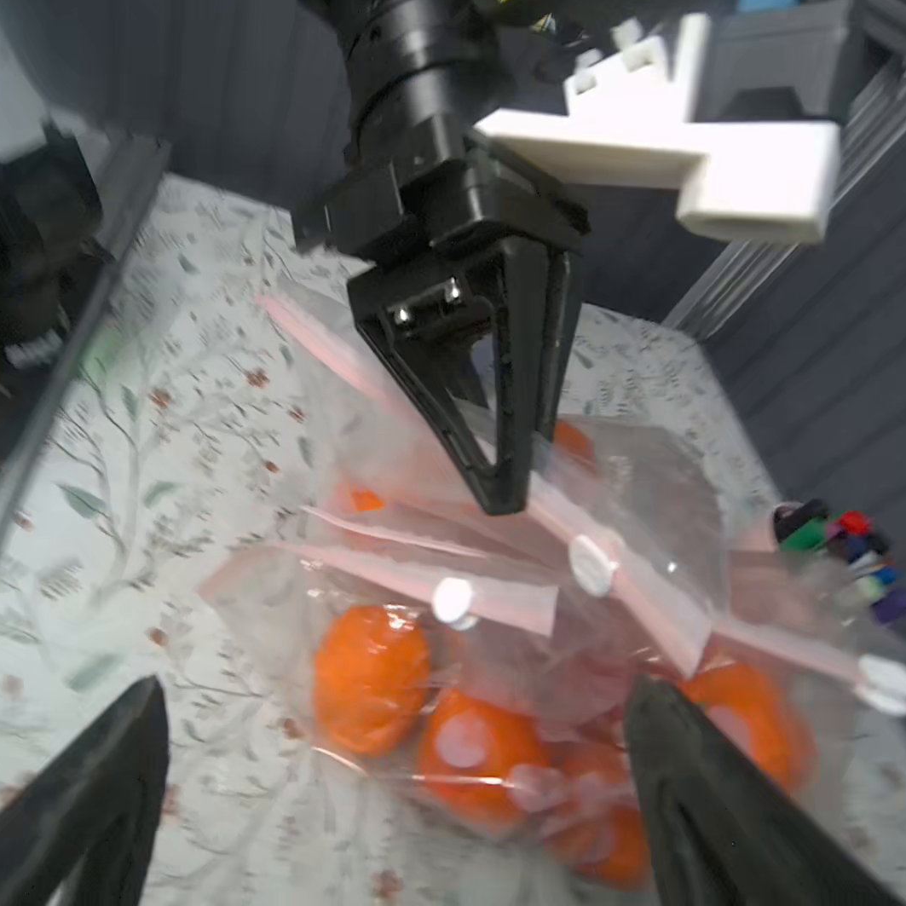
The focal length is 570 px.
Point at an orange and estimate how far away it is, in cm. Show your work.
Location: (372, 662)
Edge pixels: (315, 679), (428, 682)
Apparent size = sqrt((428 - 315)^2 + (682 - 679)^2) = 113 px
Actual size ≈ 6.4 cm
Distance = focal length * actual size / apparent size = 570 * 6.4 / 113 = 32.3 cm
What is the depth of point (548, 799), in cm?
29.1
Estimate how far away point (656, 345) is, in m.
0.761
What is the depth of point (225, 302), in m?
0.514
